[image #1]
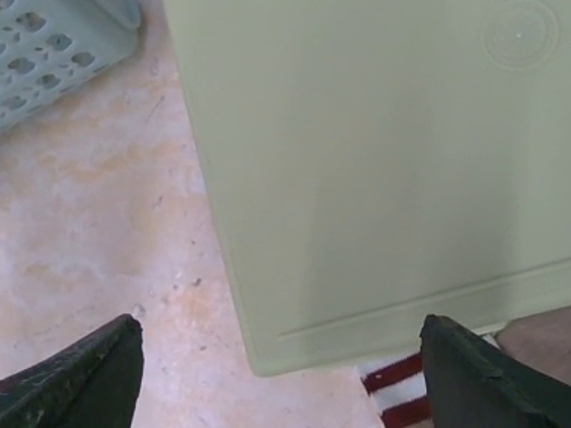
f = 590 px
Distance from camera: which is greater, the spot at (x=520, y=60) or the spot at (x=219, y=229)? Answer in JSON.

{"value": "spot at (x=219, y=229)"}

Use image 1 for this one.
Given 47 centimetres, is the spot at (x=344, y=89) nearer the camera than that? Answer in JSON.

{"value": true}

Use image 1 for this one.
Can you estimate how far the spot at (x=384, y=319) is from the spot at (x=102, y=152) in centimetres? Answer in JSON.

{"value_cm": 22.7}

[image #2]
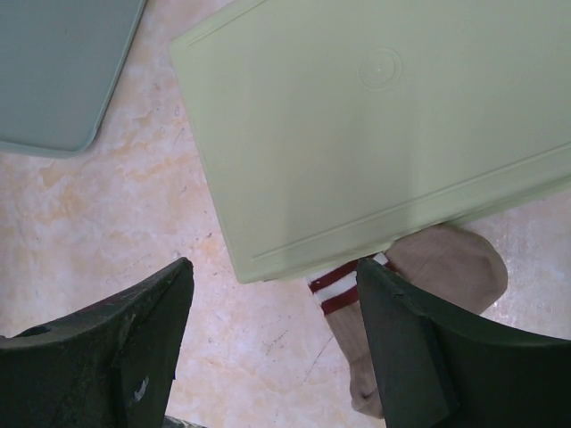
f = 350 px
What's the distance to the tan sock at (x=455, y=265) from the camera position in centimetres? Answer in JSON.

{"value_cm": 26.4}

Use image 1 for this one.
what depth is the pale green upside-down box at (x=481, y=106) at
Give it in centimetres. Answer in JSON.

{"value_cm": 21.1}

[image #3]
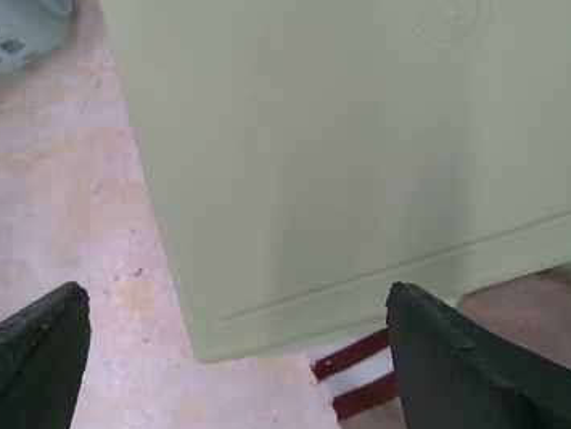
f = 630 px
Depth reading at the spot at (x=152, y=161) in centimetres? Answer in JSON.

{"value_cm": 25.5}

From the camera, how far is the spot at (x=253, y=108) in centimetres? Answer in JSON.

{"value_cm": 24.4}

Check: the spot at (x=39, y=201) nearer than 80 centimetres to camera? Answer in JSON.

{"value": true}

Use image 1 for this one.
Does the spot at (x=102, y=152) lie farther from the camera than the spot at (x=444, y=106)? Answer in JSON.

{"value": true}

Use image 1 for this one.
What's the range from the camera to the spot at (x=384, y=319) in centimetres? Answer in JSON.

{"value_cm": 21.7}

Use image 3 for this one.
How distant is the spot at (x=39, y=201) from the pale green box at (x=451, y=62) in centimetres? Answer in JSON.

{"value_cm": 25.4}

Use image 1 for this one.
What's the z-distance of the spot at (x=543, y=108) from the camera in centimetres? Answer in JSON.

{"value_cm": 20.4}

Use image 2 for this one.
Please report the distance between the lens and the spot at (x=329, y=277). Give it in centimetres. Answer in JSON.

{"value_cm": 29.6}

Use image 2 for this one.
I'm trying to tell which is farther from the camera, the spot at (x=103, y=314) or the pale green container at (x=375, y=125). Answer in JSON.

{"value": "pale green container at (x=375, y=125)"}

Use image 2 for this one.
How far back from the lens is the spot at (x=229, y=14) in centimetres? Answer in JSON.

{"value_cm": 24.5}

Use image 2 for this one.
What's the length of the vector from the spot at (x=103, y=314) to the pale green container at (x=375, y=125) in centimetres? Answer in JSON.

{"value_cm": 17.6}

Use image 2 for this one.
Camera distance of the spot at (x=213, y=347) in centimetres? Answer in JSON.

{"value_cm": 33.5}

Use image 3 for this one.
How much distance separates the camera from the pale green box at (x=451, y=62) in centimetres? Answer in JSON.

{"value_cm": 22.4}

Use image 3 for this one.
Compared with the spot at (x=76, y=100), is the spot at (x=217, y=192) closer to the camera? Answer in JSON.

{"value": true}

